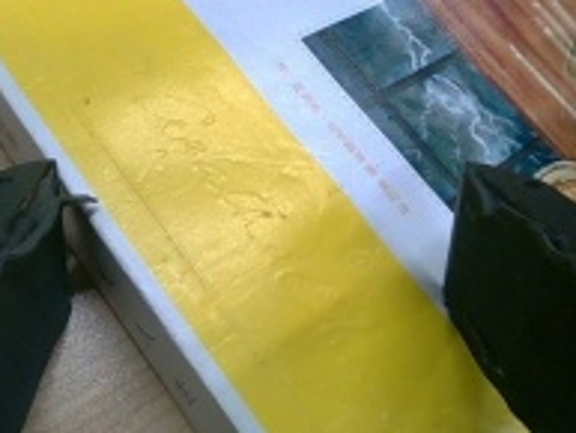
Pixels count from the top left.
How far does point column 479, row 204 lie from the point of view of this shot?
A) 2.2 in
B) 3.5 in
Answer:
B
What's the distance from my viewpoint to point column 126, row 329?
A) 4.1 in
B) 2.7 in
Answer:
A
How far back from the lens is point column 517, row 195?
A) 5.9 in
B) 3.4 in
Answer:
B
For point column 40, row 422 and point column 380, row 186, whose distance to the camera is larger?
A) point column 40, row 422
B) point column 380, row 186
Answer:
B
